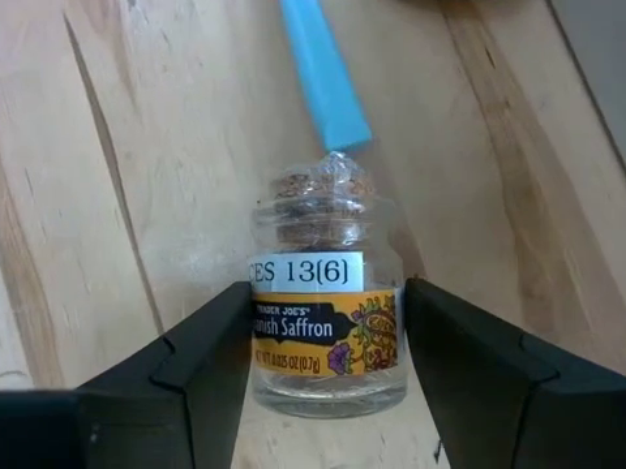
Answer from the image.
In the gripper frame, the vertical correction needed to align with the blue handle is 2.2 inches up.
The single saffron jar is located 0.7 inches from the end effector's fingertips.
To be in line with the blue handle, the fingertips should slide 0.1 inches left.
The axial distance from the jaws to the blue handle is 1.3 inches.
